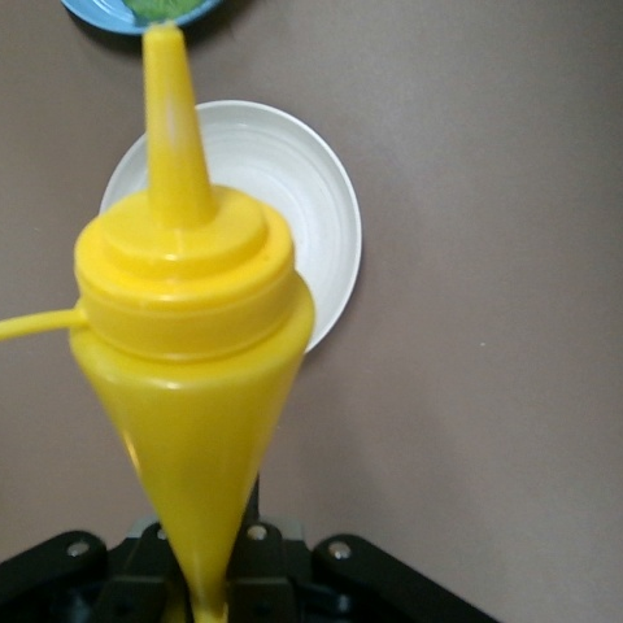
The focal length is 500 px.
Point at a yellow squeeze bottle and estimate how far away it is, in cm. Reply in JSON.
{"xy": [188, 347], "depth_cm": 7.7}
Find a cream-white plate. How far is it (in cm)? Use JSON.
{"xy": [264, 155], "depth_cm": 35.8}
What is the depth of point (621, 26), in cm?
31.0
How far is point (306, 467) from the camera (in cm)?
37.7
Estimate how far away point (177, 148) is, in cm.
7.3
